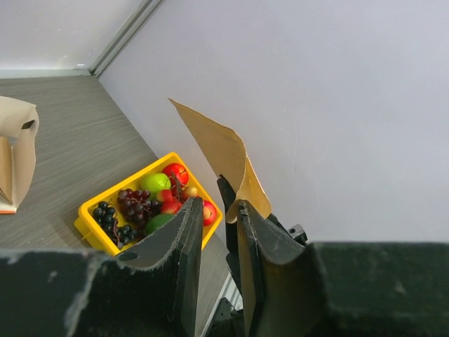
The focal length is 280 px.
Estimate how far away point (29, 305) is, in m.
0.030
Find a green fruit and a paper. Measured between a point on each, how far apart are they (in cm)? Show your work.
Green fruit: pixel (151, 225), depth ≈ 58.0 cm
Paper: pixel (19, 119), depth ≈ 43.8 cm
Offset across the image ≈ 26.4 cm
Depth offset = 58.0 - 43.8 = 14.2 cm
Total distance = sqrt(offset across the image^2 + depth offset^2) = sqrt(26.4^2 + 14.2^2) = 30.0 cm
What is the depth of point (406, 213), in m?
0.729
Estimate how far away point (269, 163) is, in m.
0.792
